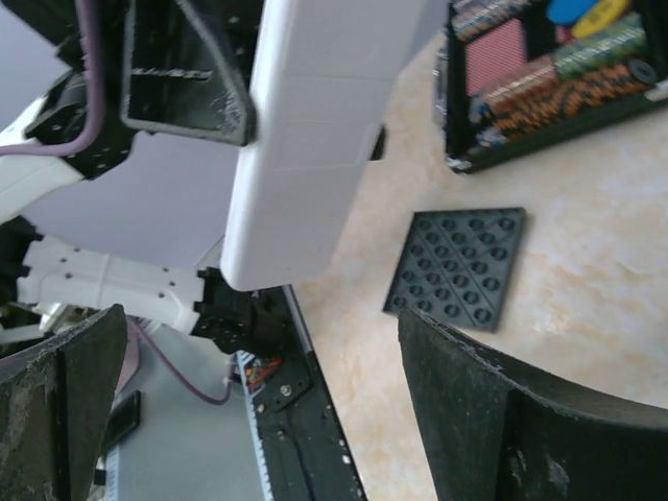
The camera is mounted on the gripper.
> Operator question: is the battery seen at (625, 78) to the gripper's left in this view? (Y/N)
N
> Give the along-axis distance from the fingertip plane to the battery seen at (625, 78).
About 281 mm
